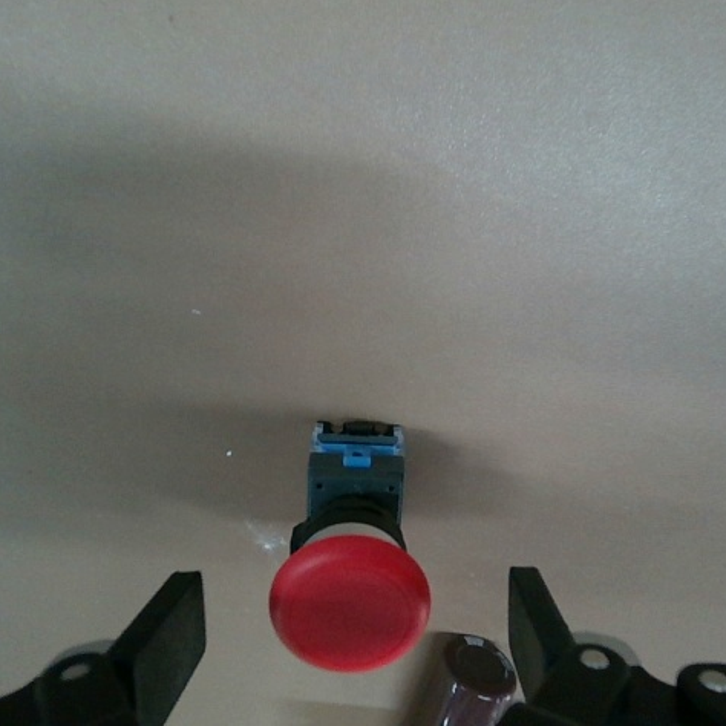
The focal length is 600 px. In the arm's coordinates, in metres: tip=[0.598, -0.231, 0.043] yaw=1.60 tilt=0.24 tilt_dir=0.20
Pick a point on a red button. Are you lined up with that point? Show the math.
Red button: at (351, 608)
Where the gripper would land: (358, 589)
Gap right in the picture ≈ -0.001 m
Gap up in the picture ≈ 0.013 m, ignoring height (the point only appears below the landing spot because of the viewpoint)
Picture right, in the arm's axes = (cos(yaw), sin(yaw)) = (cos(1.60), sin(1.60)) = (-0.029, 1.000)
Picture up, in the arm's axes = (-sin(yaw), cos(yaw)) = (-1.000, -0.029)
Move = gap right × picture right + gap up × picture up = -0.001 × (-0.029, 1.000) + 0.013 × (-1.000, -0.029) = (-0.013, -0.001) m
New position = tip + move = (0.598, -0.231) + (-0.013, -0.001) = (0.585, -0.232) m
Distance to move = √((-0.013)² + (-0.001)²) = 0.013 m
Lined up (within 0.02 m)? 0.013 < 0.02, so yes
